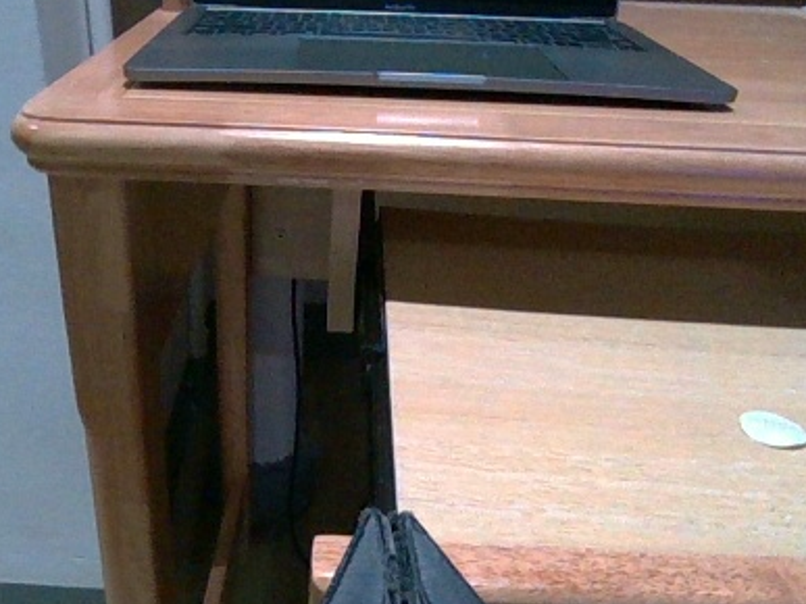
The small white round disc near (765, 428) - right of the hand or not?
yes

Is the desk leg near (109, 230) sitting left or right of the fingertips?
left

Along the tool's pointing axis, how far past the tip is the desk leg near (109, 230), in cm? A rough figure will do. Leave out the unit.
28

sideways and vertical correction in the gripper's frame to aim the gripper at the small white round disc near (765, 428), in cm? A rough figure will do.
right: 16, then down: 11

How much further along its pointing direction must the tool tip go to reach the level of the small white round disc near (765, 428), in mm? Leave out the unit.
181

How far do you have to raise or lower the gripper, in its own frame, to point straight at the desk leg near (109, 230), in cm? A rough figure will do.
down: 6

